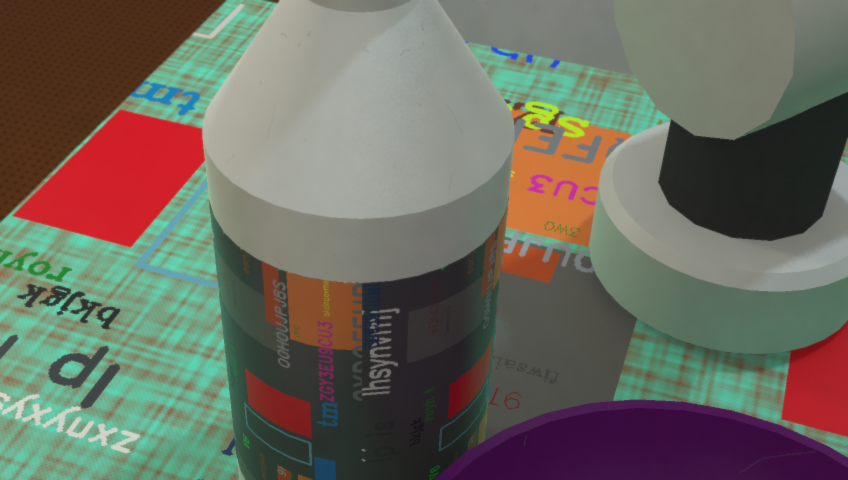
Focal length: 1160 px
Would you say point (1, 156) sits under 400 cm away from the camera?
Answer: yes
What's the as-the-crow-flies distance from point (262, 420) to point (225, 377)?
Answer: ~8.1 cm
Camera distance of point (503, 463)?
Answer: ~29.2 cm
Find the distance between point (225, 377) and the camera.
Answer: ~36.2 cm
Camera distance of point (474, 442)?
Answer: ~30.3 cm
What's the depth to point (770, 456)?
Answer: ~29.8 cm
